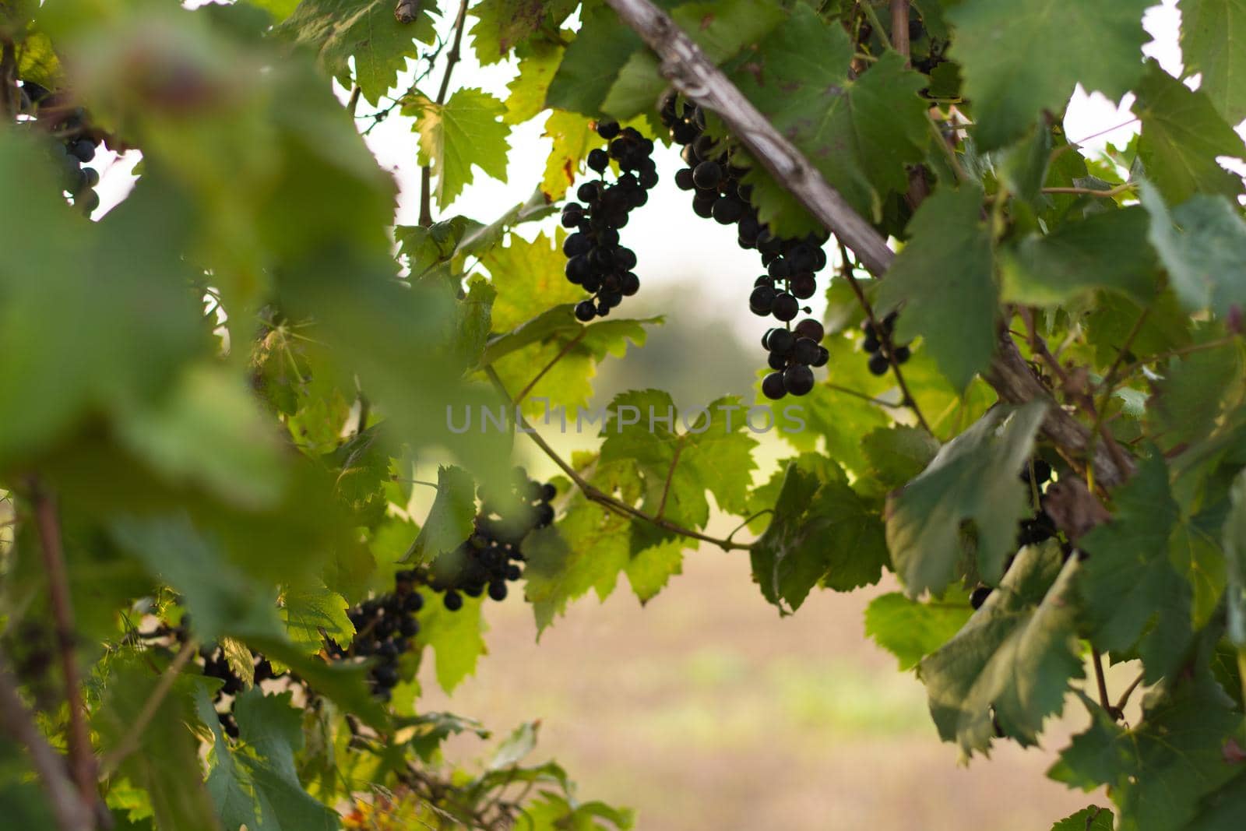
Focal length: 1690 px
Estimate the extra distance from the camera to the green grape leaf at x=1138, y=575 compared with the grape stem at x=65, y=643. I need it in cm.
17.7 cm
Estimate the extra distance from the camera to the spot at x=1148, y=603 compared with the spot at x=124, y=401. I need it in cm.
26.3 cm
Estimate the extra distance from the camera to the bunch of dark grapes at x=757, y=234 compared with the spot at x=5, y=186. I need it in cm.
45.7 cm
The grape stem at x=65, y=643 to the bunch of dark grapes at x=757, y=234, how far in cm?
49.9 cm
